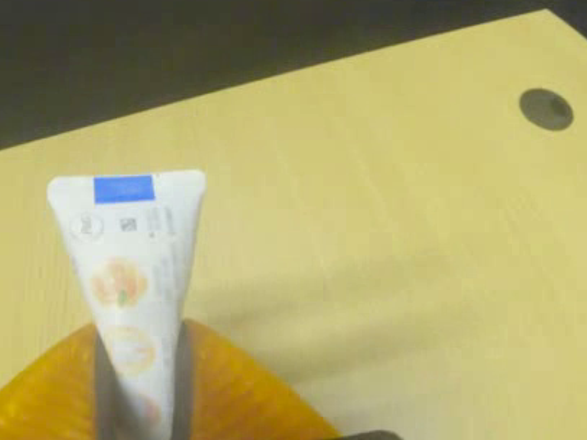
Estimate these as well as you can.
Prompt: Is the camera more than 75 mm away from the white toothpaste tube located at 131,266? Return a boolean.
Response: true

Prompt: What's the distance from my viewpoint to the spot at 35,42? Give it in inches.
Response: 15.0 in

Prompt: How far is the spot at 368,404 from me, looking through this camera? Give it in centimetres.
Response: 26.7 cm

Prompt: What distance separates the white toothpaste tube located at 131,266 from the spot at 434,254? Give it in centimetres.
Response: 24.9 cm

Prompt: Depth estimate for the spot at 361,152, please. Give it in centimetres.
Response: 38.3 cm

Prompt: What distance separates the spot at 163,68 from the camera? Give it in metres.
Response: 0.455 m

